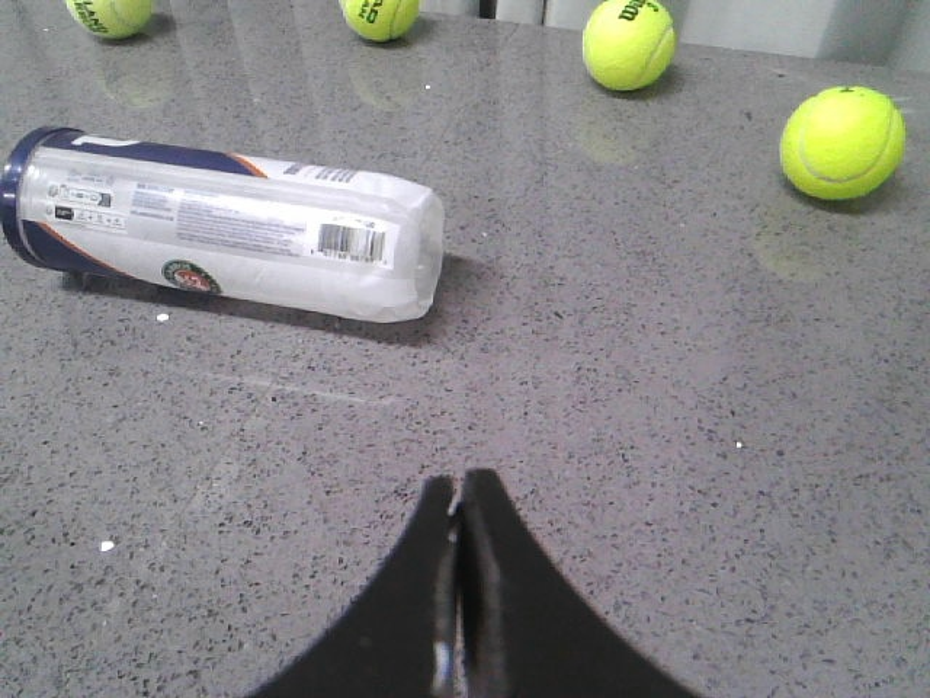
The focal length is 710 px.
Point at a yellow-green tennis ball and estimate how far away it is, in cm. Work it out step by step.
Position in the image: (844, 134)
Opposite edges: (842, 86), (842, 198)
Size in the image = 198 - 86 = 112 px
Physical size ≈ 6.4 cm
Depth = focal length * physical size / size in the image = 710 * 6.4 / 112 = 40.6 cm
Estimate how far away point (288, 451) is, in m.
0.323
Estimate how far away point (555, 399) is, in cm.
34.2
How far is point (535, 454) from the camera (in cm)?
32.1
